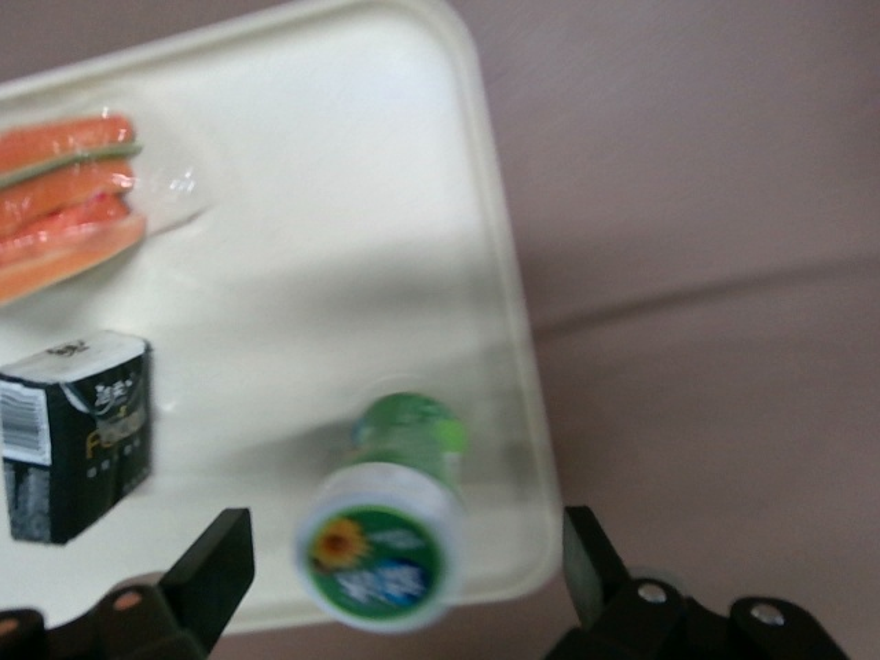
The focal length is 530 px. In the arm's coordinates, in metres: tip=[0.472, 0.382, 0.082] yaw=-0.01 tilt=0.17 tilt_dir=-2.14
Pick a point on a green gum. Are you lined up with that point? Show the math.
Green gum: at (381, 541)
Where the gripper would land: (418, 490)
Offset right in the image ≈ -0.011 m
Offset up in the image ≈ -0.013 m
Image right, in the arm's axes = (cos(yaw), sin(yaw)) = (cos(-0.01), sin(-0.01)) = (1.000, -0.010)
Image up, in the arm's axes = (-sin(yaw), cos(yaw)) = (0.010, 1.000)
Move = offset right × image right + offset up × image up = -0.011 × (1.000, -0.010) + (-0.013) × (0.010, 1.000) = (-0.011, -0.013) m
New position = tip + move = (0.472, 0.382) + (-0.011, -0.013) = (0.461, 0.369) m
Length of the move = √((-0.011)² + (-0.013)²) = 0.017 m
Lined up (within 0.02 m)? 0.017 < 0.02, so yes
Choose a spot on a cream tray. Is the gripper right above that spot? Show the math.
Cream tray: at (344, 246)
Where the gripper would land: (418, 490)
Offset right in the image ≈ -0.040 m
Offset up in the image ≈ 0.068 m
Image right, in the arm's axes = (cos(yaw), sin(yaw)) = (cos(-0.01), sin(-0.01)) = (1.000, -0.010)
Image up, in the arm's axes = (-sin(yaw), cos(yaw)) = (0.010, 1.000)
Move = offset right × image right + offset up × image up = -0.040 × (1.000, -0.010) + 0.068 × (0.010, 1.000) = (-0.039, 0.068) m
New position = tip + move = (0.472, 0.382) + (-0.039, 0.068) = (0.433, 0.450) m
Length of the move = √((-0.039)² + 0.068²) = 0.078 m
Lined up (within 0.02 m)? 0.078 ≥ 0.02, so no
